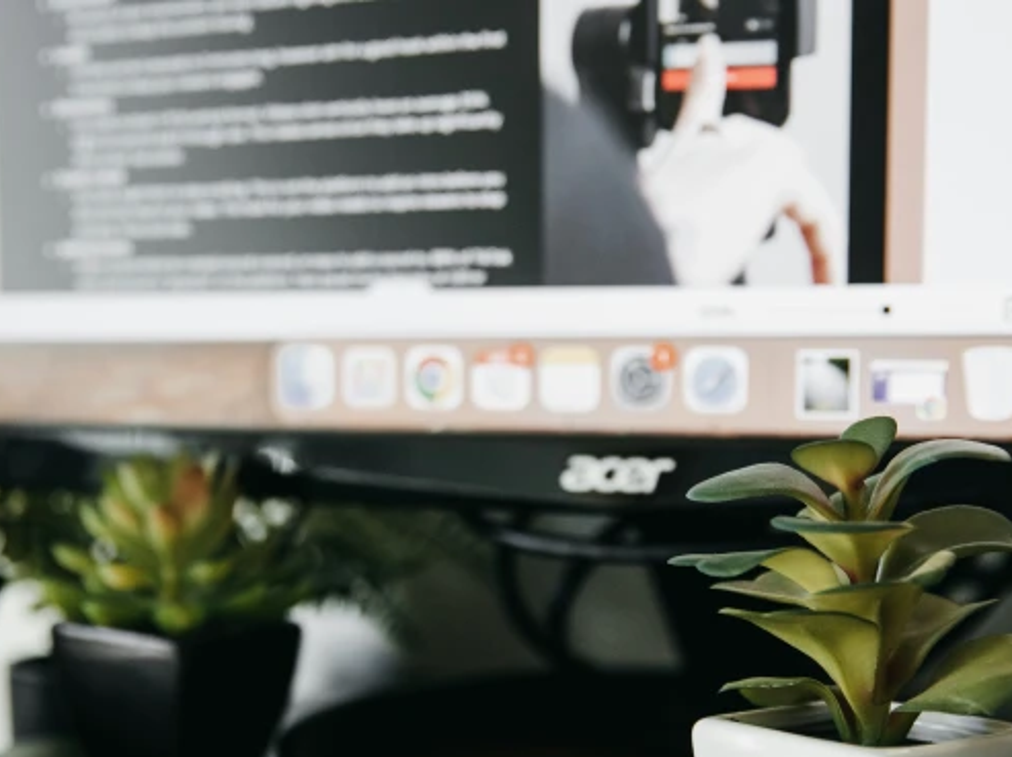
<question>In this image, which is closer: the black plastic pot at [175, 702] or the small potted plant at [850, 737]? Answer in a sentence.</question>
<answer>Depth-wise, of the black plastic pot at [175, 702] and the small potted plant at [850, 737], the nearer is the small potted plant.</answer>
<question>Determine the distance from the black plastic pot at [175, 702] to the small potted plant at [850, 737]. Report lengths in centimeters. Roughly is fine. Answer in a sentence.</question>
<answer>The straight-line distance between the black plastic pot at [175, 702] and the small potted plant at [850, 737] is 21 centimeters.</answer>
